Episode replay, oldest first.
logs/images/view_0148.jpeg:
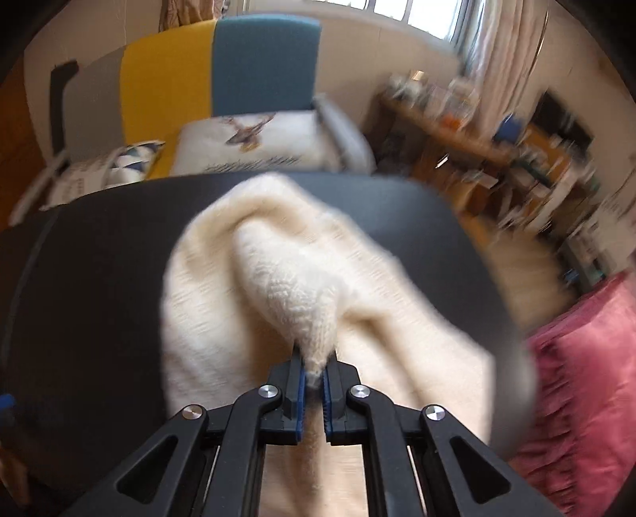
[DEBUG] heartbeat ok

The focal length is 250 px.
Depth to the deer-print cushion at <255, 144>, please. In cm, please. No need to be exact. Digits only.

62

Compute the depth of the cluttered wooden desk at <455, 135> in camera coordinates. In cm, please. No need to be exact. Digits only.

68

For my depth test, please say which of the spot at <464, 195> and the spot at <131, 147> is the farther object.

spot at <464, 195>

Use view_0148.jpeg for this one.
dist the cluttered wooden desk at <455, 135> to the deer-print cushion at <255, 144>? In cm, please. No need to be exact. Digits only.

71

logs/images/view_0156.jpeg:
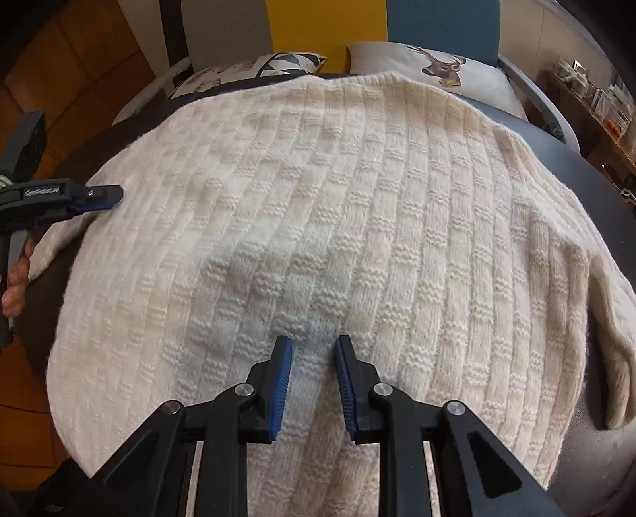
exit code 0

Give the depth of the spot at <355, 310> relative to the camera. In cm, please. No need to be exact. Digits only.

13

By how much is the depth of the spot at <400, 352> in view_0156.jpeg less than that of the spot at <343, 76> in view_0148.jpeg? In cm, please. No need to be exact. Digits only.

73

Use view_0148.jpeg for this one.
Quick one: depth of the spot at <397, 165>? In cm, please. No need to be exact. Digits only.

109

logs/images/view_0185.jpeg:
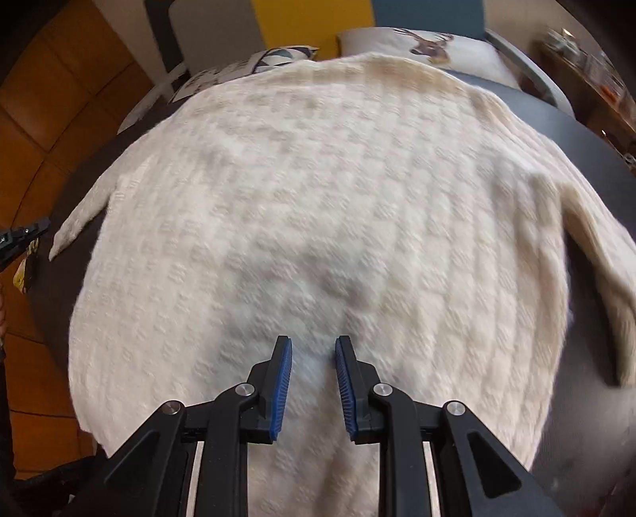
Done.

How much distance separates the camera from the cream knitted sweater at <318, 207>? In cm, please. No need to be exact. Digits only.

16

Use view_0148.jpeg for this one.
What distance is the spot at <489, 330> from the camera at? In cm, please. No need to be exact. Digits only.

28

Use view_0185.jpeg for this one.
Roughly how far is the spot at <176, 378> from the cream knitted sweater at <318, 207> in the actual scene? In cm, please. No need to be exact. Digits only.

15

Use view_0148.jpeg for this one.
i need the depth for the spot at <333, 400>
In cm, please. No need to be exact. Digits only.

7

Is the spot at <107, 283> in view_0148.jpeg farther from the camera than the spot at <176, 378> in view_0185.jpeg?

Yes.

